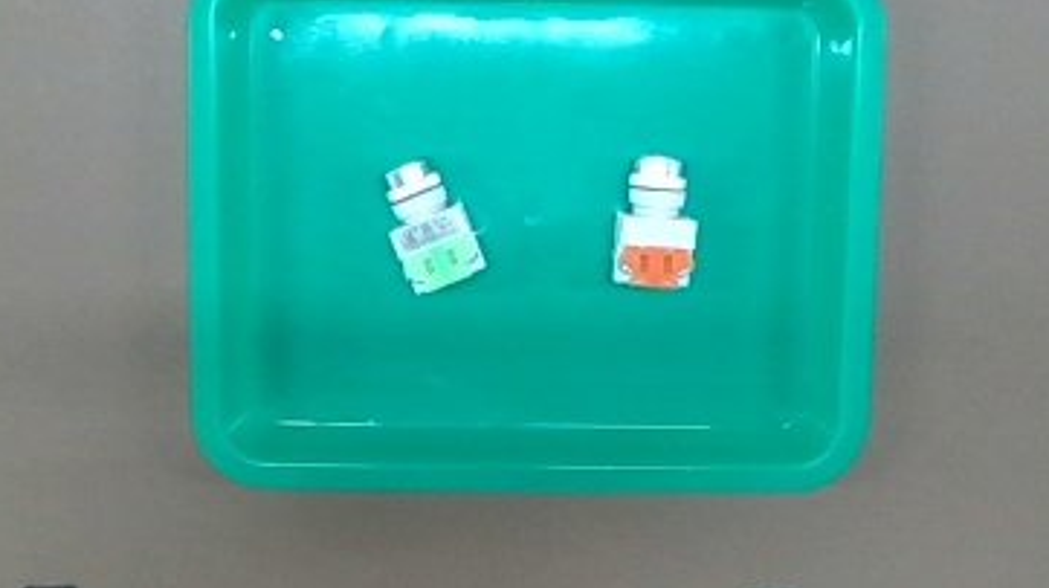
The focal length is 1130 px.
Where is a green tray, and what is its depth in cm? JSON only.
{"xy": [520, 70], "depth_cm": 56.0}
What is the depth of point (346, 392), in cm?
57.0
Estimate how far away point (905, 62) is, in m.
0.563
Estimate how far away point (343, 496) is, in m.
0.575
